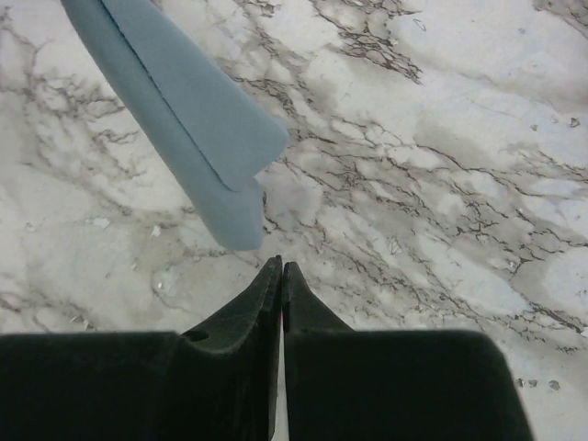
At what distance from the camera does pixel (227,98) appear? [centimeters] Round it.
~13 centimeters
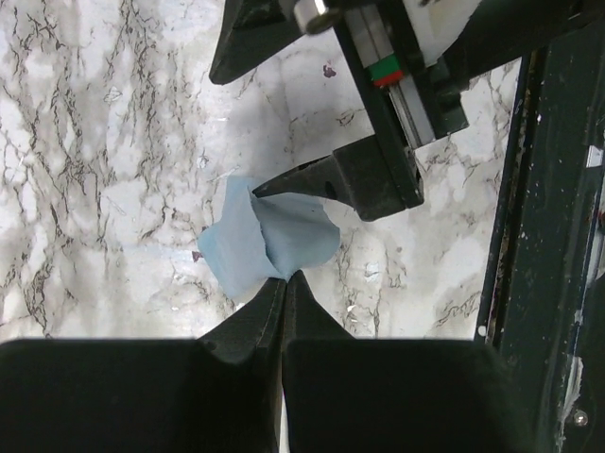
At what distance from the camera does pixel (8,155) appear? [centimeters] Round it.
~23 centimeters
